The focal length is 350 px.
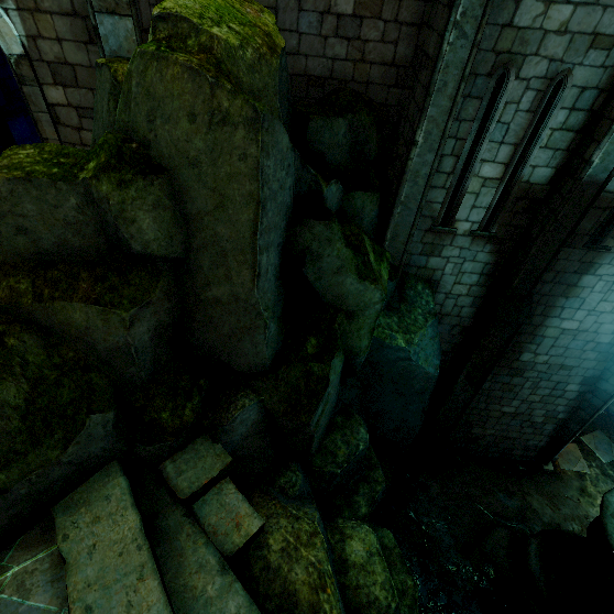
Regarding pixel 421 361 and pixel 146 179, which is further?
pixel 421 361

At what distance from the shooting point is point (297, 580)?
457 centimetres

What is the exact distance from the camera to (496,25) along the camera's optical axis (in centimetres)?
554

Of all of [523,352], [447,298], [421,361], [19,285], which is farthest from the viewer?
[523,352]

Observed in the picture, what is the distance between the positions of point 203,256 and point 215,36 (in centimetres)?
258

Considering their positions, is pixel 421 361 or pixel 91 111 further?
pixel 421 361

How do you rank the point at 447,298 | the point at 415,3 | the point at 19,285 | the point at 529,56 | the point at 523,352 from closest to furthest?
the point at 19,285, the point at 529,56, the point at 415,3, the point at 447,298, the point at 523,352

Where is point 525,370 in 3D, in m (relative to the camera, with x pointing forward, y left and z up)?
(10.58, -6.49, -1.88)

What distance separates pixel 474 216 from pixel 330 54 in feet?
14.4

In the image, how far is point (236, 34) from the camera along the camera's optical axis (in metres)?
4.47

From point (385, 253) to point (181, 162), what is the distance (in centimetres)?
400

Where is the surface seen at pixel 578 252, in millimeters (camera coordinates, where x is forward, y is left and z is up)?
(8157, -6191, 1245)

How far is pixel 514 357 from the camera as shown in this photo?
33.7 ft

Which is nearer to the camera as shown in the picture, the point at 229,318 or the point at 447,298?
the point at 229,318

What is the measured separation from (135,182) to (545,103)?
7094 mm

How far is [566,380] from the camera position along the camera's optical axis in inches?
421

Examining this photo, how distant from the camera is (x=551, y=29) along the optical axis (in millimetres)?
5531

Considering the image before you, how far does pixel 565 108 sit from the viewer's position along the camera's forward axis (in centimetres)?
624

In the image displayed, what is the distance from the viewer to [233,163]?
4.12 metres

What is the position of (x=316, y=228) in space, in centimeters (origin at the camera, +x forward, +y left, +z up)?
(535, -14, 119)

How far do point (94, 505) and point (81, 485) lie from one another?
1.07ft

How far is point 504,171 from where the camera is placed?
705cm

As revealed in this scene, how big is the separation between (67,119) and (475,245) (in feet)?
29.0
